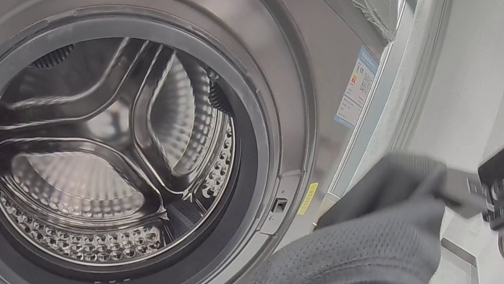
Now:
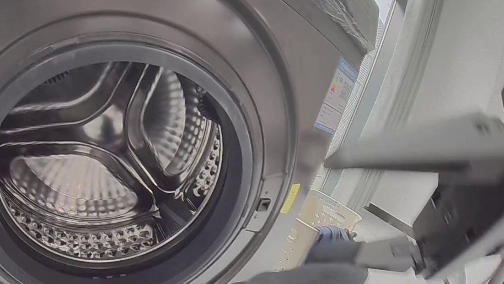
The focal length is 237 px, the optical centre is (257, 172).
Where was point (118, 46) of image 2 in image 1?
[121, 19]
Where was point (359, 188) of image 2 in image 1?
hidden
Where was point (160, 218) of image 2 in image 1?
[168, 220]
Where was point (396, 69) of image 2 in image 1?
[407, 69]
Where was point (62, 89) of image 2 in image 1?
[66, 84]
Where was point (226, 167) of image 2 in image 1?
[238, 165]
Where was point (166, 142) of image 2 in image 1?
[175, 141]
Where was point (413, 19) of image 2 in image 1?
[423, 18]
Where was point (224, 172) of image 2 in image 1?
[236, 170]
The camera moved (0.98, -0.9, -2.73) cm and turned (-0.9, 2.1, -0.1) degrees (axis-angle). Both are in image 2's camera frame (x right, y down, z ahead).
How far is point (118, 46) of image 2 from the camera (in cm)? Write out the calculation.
In image 1: (121, 19)
Lens distortion: too large to triangulate
Depth by eye ≈ 15.6 cm
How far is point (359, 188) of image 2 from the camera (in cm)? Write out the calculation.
In image 1: hidden, so can't triangulate
Depth by eye ≈ 194.8 cm
